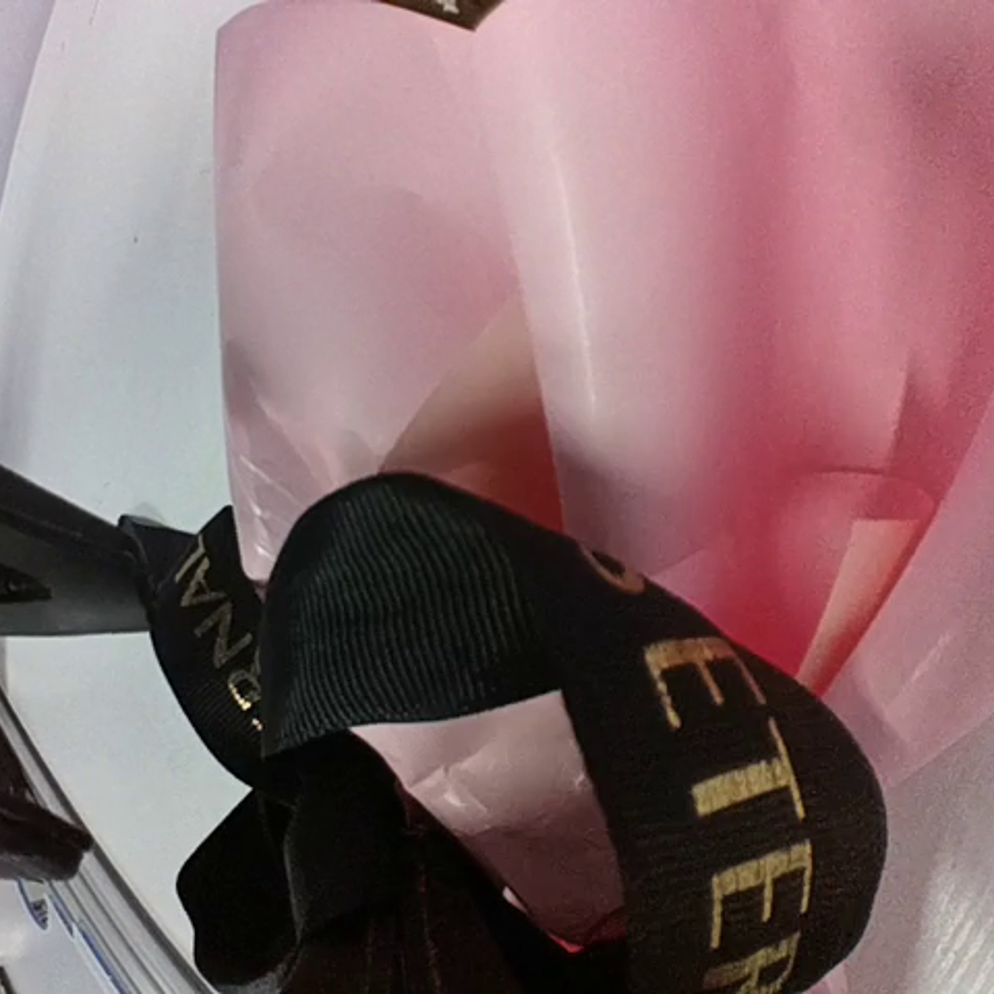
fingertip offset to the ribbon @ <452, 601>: 0.1 inches right, 1.9 inches up, 0.2 inches back
